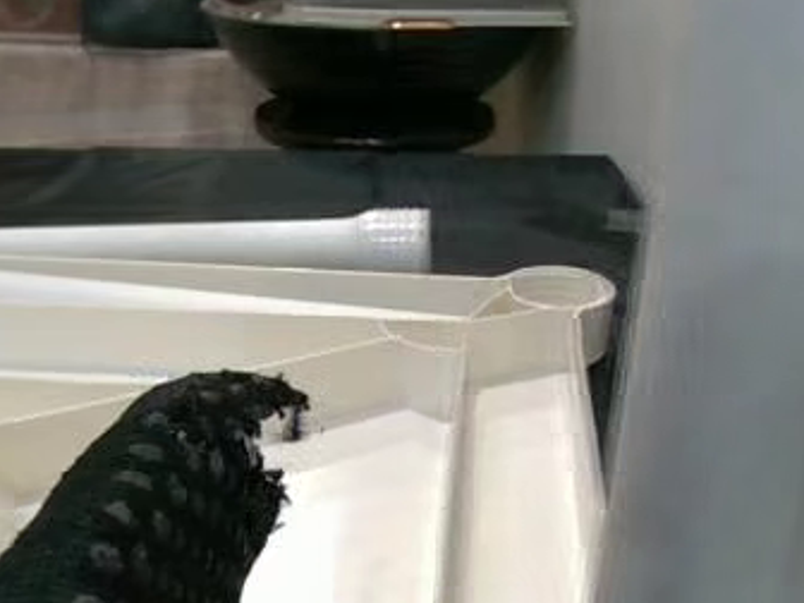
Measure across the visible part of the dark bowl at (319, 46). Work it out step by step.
Actual span ≈ 28.6 cm
Endpoints: (216, 27), (499, 79)
Apparent span = √((499 - 216)² + (79 - 27)²) = 288 px
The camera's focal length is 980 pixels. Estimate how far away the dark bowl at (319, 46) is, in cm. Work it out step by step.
Distance from the camera = focal length × actual span / apparent span = 980 × 28.6 / 288 = 97.3 cm
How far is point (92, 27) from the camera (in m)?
1.201
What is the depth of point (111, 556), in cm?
6.8
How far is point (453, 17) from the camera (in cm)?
90.7
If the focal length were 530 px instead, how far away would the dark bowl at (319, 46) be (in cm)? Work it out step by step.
Distance from the camera = focal length × actual span / apparent span = 530 × 28.6 / 288 = 52.6 cm
